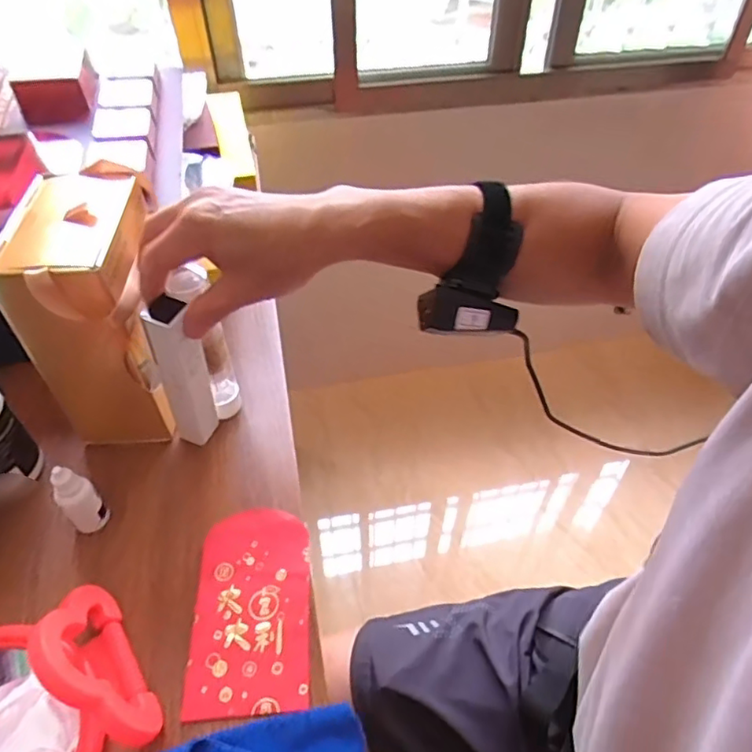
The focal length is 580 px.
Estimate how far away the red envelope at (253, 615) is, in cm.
41.2
